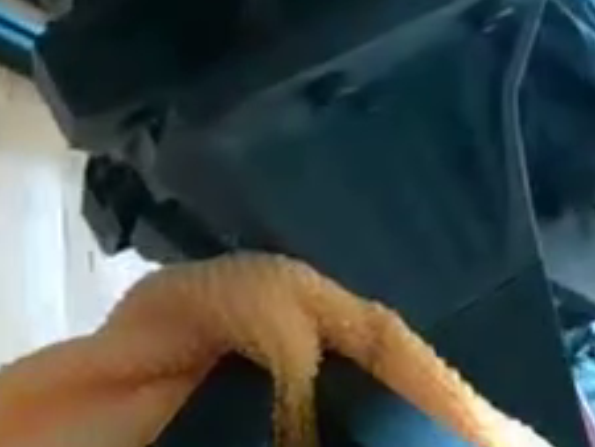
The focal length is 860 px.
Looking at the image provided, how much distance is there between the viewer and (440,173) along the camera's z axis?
112mm

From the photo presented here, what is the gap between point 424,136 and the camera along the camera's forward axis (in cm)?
11.2

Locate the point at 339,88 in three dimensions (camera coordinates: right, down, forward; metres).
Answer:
(0.005, -0.016, 0.106)

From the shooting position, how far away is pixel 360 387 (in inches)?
3.61

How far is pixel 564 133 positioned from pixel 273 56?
1.021 meters

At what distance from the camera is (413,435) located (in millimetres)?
80

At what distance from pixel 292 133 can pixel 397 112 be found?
14 mm

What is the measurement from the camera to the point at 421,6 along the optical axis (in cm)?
10.4

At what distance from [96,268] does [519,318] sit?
363mm

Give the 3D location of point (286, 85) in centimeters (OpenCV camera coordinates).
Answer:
(-0.1, -1.6, 10.2)

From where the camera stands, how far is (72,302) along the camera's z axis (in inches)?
16.81

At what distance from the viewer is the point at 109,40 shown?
0.112 meters

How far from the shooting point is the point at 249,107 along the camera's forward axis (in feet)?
0.335

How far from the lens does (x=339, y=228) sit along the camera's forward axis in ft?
0.359

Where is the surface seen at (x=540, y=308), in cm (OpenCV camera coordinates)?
(3.2, 1.1, 11.6)
